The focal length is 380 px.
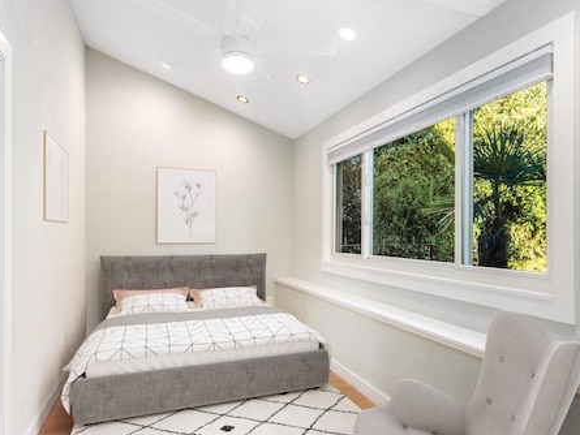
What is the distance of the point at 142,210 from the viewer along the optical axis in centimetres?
435

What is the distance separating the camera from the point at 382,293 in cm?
297

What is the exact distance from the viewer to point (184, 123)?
4.53 metres

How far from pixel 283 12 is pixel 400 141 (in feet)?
4.22

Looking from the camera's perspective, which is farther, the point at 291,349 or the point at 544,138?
the point at 291,349

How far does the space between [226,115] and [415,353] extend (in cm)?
352

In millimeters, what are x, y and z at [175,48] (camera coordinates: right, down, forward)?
(-1067, -1572, 3660)

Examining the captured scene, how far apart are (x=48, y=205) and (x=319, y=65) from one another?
7.37 feet

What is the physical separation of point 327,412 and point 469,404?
1188 mm

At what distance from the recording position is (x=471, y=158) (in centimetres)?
238

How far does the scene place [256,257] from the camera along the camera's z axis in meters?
4.66

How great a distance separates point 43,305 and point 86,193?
1.93 metres

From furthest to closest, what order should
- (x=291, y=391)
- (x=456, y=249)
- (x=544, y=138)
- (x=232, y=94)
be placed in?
(x=232, y=94)
(x=291, y=391)
(x=456, y=249)
(x=544, y=138)

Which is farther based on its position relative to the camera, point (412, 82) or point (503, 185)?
point (412, 82)

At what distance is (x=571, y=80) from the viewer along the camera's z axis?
169 centimetres

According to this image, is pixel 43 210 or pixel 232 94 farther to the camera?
pixel 232 94

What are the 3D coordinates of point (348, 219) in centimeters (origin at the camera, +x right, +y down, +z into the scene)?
(60, 2, 383)

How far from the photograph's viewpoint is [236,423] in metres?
2.47

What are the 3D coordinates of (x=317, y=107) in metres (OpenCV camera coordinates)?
(0.28, -1.10, 3.85)

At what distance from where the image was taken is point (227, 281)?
14.8 ft

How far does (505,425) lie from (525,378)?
22 cm

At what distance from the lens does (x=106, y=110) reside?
13.9 feet

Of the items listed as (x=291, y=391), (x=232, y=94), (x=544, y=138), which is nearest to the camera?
(x=544, y=138)
